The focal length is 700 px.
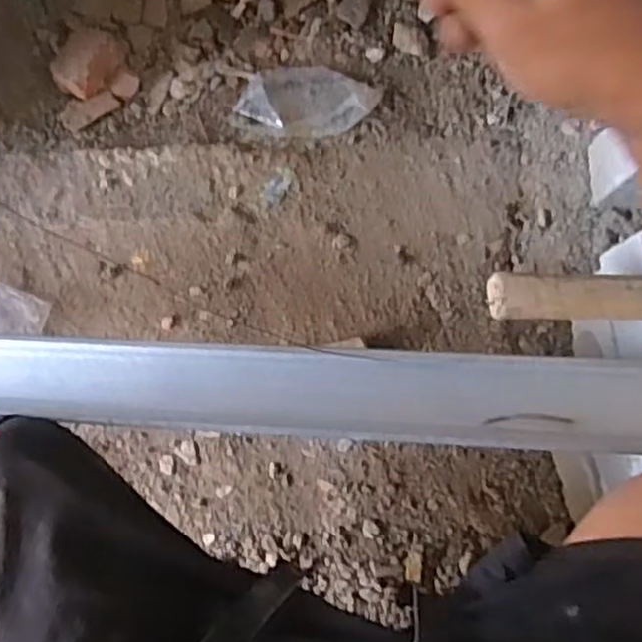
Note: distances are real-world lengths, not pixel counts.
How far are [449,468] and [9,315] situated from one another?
536mm

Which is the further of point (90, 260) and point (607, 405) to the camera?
point (90, 260)

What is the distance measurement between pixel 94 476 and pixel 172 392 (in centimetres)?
11.0

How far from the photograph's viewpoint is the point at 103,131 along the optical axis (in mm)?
863

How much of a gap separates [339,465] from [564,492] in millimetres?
241

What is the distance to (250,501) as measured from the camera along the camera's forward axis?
783 millimetres

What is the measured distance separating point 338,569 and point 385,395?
0.261 metres

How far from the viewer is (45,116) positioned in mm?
861

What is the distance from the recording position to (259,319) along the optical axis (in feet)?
2.687

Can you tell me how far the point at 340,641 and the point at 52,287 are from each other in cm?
52.9

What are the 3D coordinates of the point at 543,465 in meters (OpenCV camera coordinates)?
(0.238, 0.157, 0.817)

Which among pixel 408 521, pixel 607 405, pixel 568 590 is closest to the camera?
pixel 568 590

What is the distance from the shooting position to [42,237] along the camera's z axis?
81.6 cm

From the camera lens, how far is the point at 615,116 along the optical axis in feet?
0.885

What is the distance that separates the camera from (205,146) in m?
0.853

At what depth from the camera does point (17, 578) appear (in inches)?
18.26

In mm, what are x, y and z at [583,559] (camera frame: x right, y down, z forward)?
(168, 156, 495)

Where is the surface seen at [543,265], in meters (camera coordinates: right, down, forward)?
(0.252, -0.066, 0.855)

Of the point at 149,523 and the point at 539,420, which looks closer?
the point at 149,523

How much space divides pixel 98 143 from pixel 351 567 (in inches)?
23.02

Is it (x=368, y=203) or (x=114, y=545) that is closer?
(x=114, y=545)

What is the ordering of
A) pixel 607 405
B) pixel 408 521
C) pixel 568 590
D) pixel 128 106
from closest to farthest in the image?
pixel 568 590, pixel 607 405, pixel 408 521, pixel 128 106

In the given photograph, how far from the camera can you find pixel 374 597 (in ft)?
2.530
